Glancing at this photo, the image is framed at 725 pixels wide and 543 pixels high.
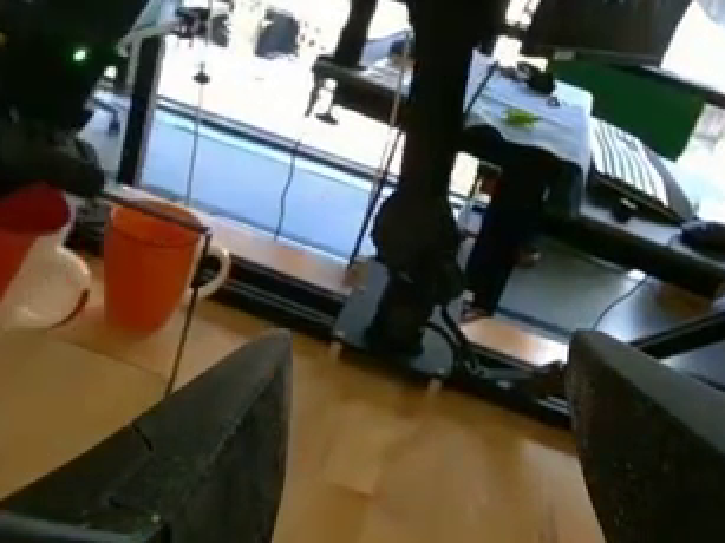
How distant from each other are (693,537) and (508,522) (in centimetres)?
61.8

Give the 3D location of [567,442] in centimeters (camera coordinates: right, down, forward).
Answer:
(20.7, 17.2, 78.5)

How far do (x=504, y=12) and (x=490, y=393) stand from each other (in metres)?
0.388

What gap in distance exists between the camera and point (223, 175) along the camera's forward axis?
326.6 cm

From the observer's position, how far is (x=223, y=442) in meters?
0.072

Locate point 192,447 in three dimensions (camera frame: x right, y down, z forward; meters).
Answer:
(-0.016, 0.016, 0.071)

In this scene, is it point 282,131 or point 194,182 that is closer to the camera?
point 194,182

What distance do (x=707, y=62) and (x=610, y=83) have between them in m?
0.513

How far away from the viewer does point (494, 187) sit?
119.5 cm

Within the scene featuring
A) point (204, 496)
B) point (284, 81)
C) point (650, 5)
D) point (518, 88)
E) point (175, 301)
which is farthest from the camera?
point (284, 81)

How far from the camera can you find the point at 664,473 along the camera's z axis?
0.080 meters

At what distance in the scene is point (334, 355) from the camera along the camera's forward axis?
0.795 metres

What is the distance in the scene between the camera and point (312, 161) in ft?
11.557

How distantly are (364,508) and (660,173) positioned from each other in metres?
1.126

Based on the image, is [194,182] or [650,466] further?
[194,182]

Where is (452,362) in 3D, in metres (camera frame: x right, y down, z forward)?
(0.094, 0.095, 0.816)

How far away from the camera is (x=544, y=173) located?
3.852ft

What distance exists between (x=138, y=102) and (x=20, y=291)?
2.445 metres

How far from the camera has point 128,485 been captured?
6.4 cm

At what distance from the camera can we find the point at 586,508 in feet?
2.310

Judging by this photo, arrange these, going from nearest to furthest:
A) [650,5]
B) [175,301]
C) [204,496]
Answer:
[204,496] → [175,301] → [650,5]

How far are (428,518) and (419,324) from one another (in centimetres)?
21.9
